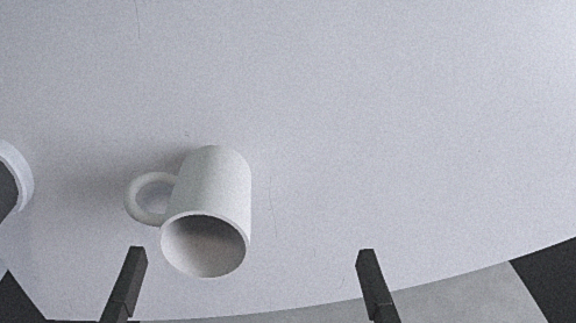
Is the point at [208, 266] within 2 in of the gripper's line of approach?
no

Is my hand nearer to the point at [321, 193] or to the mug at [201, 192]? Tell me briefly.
It's the mug at [201, 192] that's closer.

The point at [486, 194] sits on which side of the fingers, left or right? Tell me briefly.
Hmm, right.

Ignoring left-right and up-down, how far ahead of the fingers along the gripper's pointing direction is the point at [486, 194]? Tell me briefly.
Close to 6.6 in.

